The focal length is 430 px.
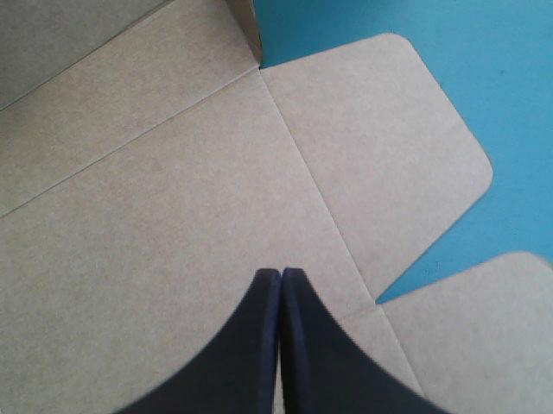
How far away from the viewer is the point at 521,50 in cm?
26.6

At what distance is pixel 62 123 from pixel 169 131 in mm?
98

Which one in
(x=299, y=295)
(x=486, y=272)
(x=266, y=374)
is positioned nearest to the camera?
(x=266, y=374)

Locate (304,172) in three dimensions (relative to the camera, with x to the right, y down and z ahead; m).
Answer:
(0.019, -0.009, 0.281)

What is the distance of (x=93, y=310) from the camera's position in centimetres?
29.8

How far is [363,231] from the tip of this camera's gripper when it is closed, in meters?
0.151

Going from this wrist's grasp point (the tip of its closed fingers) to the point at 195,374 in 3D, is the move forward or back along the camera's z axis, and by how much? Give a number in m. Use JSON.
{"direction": "back", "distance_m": 0.053}

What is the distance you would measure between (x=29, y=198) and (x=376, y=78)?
0.278 m

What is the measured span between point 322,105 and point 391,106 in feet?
0.149

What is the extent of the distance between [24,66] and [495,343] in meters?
0.380

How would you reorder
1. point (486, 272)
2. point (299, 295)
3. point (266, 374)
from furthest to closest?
point (486, 272), point (299, 295), point (266, 374)

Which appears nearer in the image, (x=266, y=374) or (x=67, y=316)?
(x=266, y=374)

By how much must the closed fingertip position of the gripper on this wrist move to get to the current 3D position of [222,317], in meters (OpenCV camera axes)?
(-0.035, 0.051, 0.150)

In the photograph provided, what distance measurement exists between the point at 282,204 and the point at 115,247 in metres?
0.125

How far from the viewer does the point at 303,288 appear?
0.343 feet

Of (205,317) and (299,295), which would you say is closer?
(299,295)

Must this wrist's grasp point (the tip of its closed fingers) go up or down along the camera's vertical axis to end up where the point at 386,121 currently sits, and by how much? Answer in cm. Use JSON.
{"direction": "up", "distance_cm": 7.5}

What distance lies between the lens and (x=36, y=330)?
306 mm

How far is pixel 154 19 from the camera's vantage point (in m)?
0.344

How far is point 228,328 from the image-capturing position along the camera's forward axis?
0.086 meters

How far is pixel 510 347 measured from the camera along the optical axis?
22.8 cm

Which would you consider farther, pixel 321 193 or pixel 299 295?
pixel 321 193

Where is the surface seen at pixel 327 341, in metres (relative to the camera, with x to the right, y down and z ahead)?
(0.010, 0.030, 0.082)

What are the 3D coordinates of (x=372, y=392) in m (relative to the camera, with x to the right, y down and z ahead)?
(0.015, 0.031, 0.065)

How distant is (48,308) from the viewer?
30.8 centimetres

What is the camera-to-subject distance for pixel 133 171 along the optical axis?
0.318m

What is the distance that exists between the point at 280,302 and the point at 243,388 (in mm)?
34
